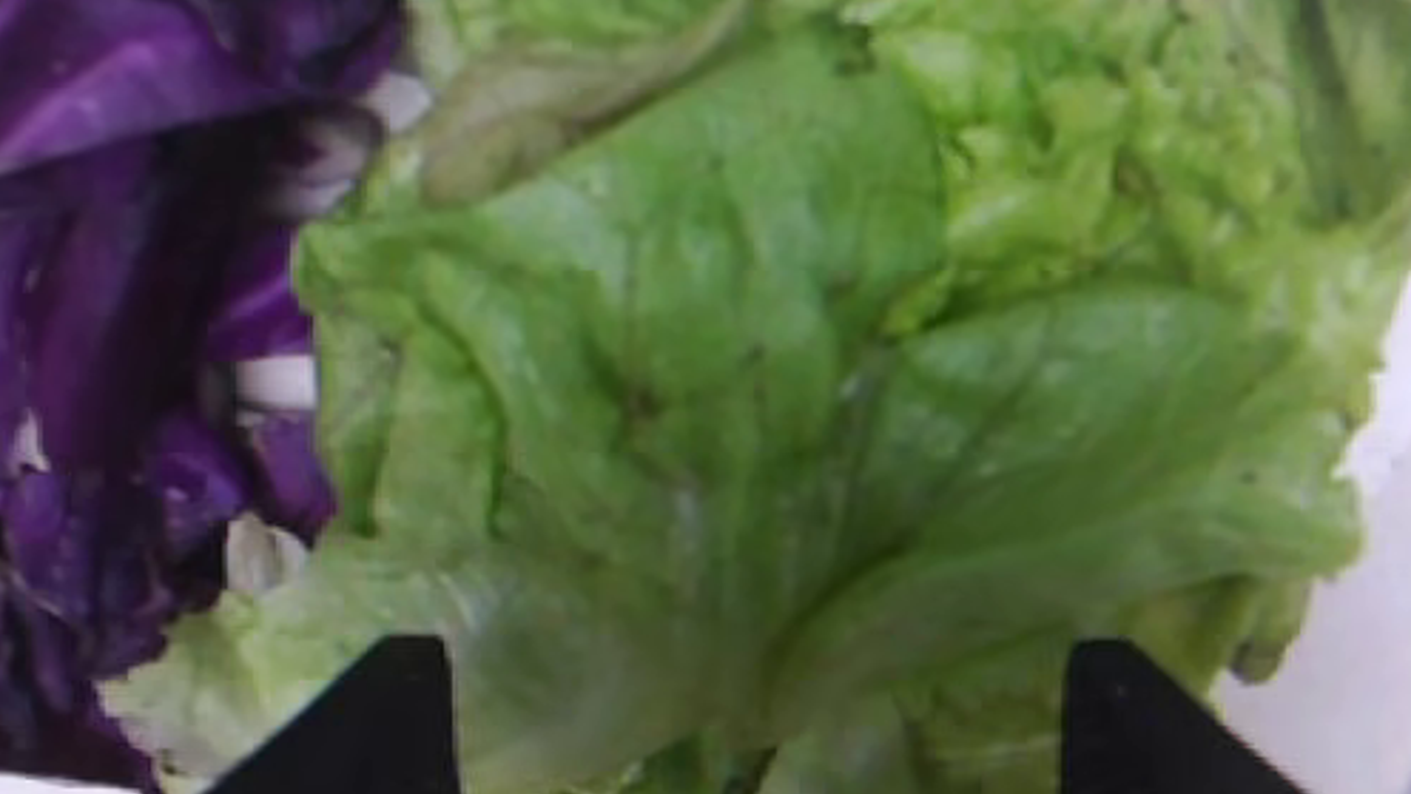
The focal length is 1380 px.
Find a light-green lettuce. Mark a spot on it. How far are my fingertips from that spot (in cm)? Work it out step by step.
Where the fingertips would meet: at (759, 748), depth ≈ 11.9 cm
Light-green lettuce: at (840, 379), depth ≈ 12.3 cm
Forward = object depth − fingertip depth = 12.3 − 11.9 = 0.4 cm
Right of the fingertips ≈ 0.7 cm
Down from the fingertips ≈ -3.2 cm
Distance = √(forward² + right² + down²) = √(0.4² + 0.7² + (-3.2)²) = 3.3 cm
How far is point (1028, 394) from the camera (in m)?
0.126
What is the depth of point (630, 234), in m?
0.111
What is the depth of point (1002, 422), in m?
0.128
